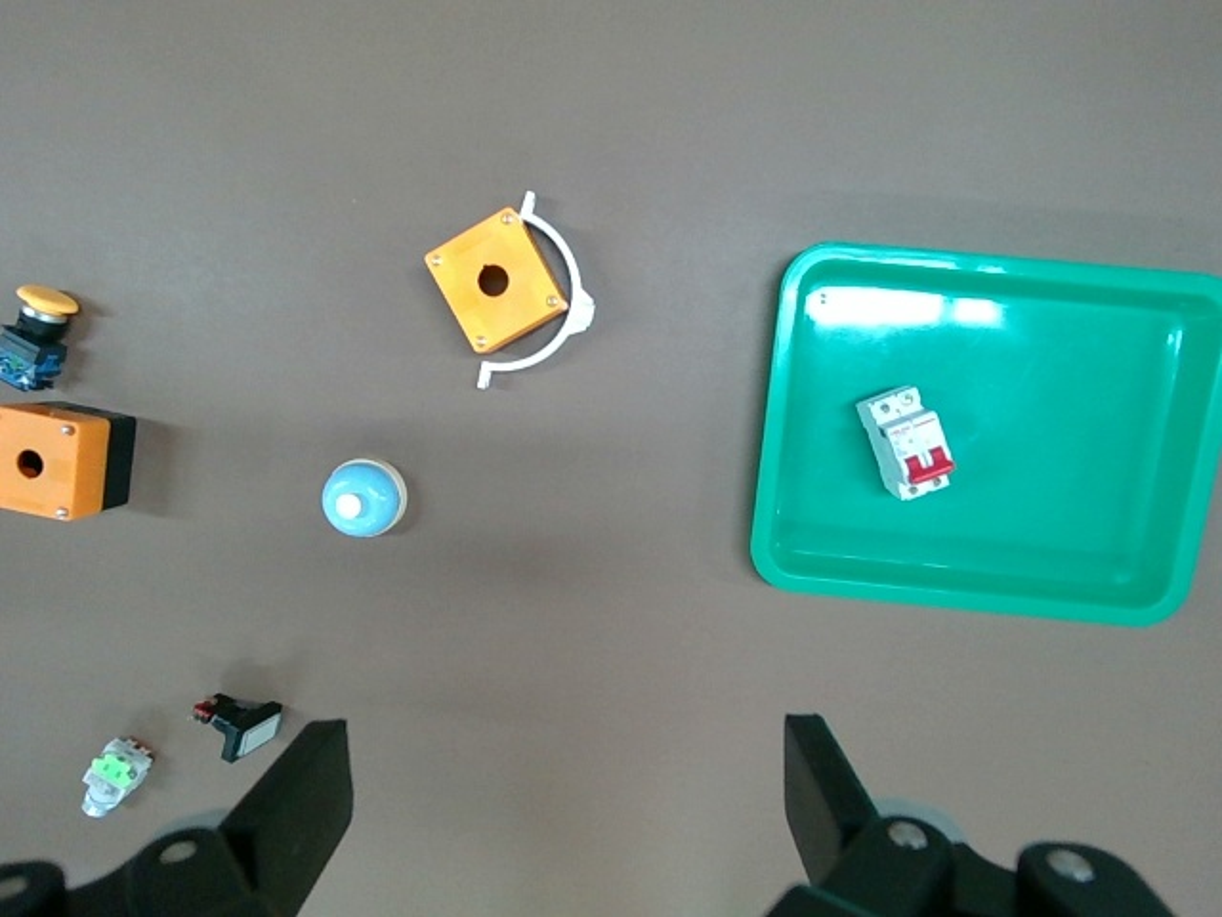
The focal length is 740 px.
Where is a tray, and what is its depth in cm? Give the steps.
Position in the image: (1070, 554)
Edges: (974, 611), (1009, 257)
Apparent span = √((1009 − 974)² + (611 − 257)²) = 356 px
Actual span ≈ 26.4 cm
Depth = focal length × actual span / apparent span = 740 × 26.4 / 356 = 54.9 cm
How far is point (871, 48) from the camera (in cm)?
53.3
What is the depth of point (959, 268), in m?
0.527
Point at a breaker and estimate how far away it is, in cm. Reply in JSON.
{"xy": [907, 444], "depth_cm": 51.2}
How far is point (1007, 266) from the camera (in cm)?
52.4
